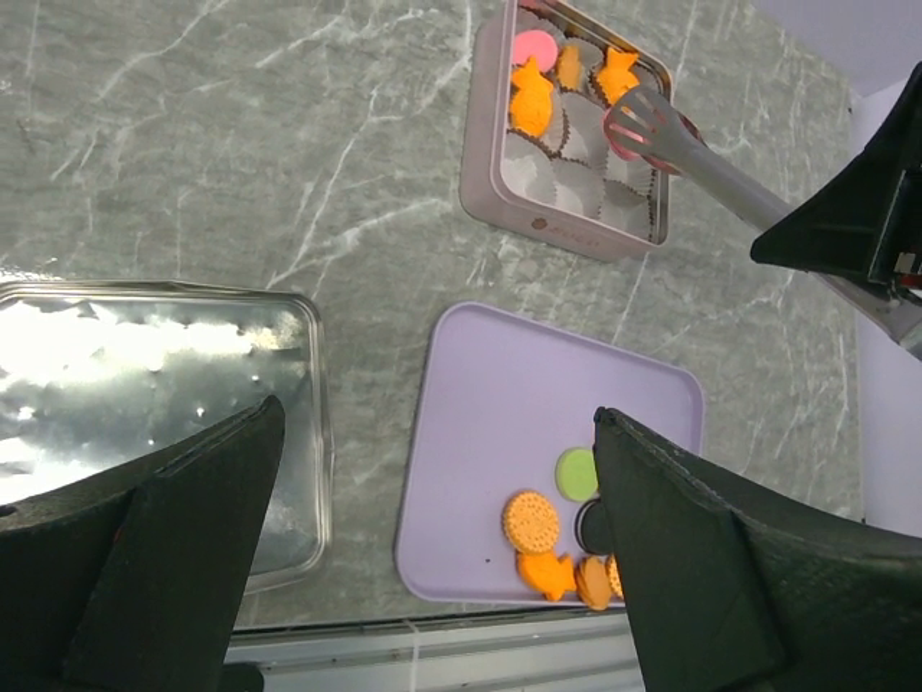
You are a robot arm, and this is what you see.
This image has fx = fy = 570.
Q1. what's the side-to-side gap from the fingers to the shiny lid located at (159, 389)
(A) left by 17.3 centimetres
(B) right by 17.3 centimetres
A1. A

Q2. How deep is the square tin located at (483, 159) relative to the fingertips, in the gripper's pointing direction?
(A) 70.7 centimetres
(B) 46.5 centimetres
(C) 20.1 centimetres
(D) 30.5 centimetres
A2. D

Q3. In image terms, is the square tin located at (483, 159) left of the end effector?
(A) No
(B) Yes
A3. A

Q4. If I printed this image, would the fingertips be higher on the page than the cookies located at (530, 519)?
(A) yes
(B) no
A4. A

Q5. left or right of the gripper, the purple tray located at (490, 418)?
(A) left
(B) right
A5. B

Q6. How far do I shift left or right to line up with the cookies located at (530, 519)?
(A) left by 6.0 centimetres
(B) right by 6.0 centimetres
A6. B

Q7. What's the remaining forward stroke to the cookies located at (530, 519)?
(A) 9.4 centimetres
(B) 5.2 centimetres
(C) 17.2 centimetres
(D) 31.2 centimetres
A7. A

